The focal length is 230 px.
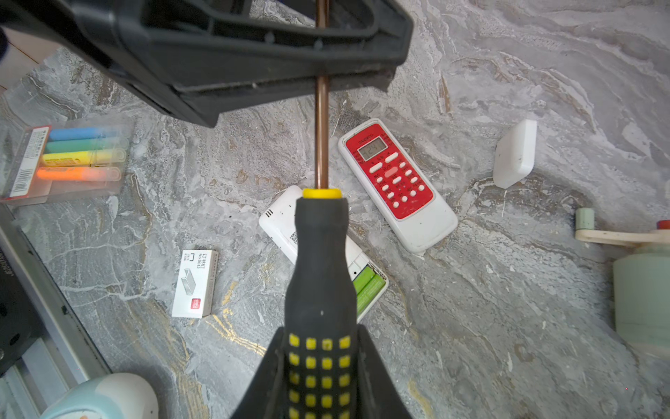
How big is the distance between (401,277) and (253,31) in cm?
20.9

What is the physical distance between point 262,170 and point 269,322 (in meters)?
0.15

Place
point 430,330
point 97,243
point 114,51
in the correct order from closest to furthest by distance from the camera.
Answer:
point 114,51 → point 430,330 → point 97,243

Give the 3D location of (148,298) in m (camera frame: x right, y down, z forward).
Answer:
(-0.171, 0.088, 0.236)

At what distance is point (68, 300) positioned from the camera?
0.802 feet

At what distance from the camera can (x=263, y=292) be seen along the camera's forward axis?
0.23 m

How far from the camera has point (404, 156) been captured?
235mm

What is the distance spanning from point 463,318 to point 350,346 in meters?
0.18

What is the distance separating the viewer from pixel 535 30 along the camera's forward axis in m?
0.28

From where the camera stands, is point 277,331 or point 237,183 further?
point 237,183

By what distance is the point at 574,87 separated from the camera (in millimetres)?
255

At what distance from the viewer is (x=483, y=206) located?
0.23 meters

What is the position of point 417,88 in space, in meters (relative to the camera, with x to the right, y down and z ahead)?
(0.117, -0.130, 0.276)

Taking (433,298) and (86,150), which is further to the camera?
(86,150)

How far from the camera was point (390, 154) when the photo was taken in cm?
23.7

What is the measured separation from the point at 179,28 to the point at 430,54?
314mm

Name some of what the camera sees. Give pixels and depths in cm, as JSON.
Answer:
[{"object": "screwdriver", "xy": [318, 261], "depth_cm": 7.6}, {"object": "face-down white remote", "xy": [281, 221], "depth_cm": 22.6}, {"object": "red-faced remote", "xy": [395, 182], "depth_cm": 22.6}]

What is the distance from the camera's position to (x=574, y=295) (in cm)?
19.9
